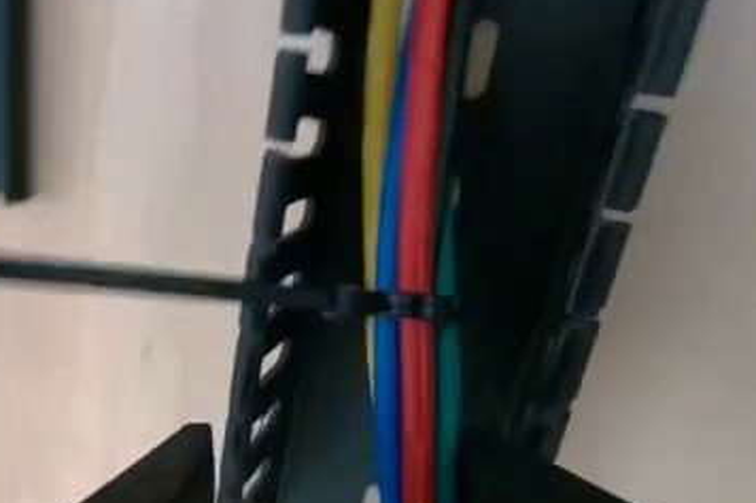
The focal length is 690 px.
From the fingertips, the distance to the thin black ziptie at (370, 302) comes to 3 centimetres.
